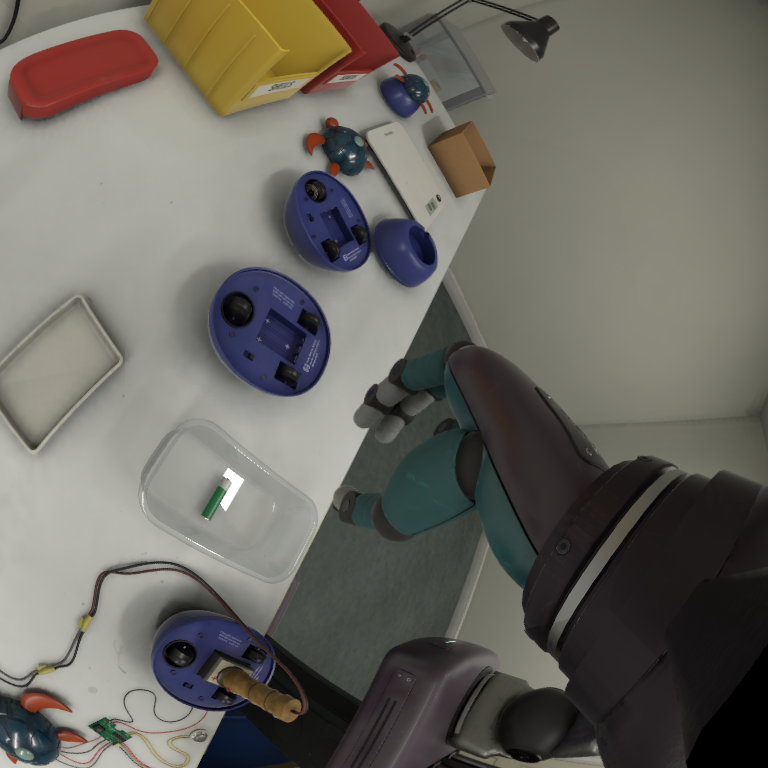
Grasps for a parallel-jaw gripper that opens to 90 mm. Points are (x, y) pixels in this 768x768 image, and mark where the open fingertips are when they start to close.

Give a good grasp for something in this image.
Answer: [[238, 722], [307, 665]]

